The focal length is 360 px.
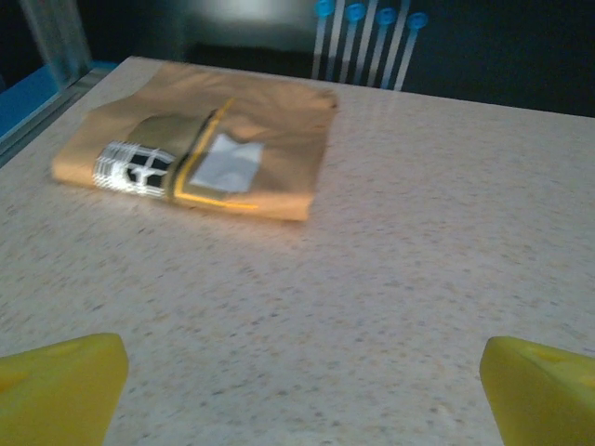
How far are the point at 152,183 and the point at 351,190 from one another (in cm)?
16.3

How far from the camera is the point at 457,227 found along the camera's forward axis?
0.29m

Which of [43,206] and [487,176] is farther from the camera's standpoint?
[487,176]

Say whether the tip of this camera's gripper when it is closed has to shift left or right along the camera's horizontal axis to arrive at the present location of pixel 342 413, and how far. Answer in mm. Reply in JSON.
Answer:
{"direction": "right", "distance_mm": 22}

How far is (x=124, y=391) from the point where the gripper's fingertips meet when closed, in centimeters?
13.5

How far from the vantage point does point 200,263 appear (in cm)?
24.4

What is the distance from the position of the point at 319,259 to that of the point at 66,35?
0.45 metres

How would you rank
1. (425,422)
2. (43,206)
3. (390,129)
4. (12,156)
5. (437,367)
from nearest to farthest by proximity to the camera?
1. (425,422)
2. (437,367)
3. (43,206)
4. (12,156)
5. (390,129)

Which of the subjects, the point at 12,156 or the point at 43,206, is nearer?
the point at 43,206

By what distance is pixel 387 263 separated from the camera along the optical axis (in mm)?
260

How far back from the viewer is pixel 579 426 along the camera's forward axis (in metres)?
0.06

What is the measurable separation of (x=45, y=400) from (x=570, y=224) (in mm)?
377

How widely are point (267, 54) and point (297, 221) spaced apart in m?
0.28

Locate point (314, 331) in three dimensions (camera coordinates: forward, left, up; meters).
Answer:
(0.216, -0.010, -0.065)

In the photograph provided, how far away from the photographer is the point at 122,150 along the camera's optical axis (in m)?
0.28

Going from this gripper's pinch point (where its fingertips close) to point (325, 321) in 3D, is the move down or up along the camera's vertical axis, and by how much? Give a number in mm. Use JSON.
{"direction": "down", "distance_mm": 26}

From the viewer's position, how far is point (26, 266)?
0.752 feet

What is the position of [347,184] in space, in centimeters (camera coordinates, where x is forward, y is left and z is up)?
(32.2, -4.4, 3.4)

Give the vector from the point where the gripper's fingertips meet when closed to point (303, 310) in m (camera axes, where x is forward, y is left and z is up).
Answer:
(0.132, -0.003, -0.021)

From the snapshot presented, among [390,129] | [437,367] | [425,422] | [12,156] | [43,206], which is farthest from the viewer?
[390,129]

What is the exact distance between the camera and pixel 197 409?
17.9 cm

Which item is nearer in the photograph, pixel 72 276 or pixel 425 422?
pixel 425 422

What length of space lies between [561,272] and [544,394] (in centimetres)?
24.9

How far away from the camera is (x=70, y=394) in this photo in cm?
7.3

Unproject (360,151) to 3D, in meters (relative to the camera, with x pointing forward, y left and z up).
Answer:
(0.361, -0.063, 0.070)

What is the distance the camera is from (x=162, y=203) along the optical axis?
28.2 centimetres

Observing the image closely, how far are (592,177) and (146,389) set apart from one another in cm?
44.6
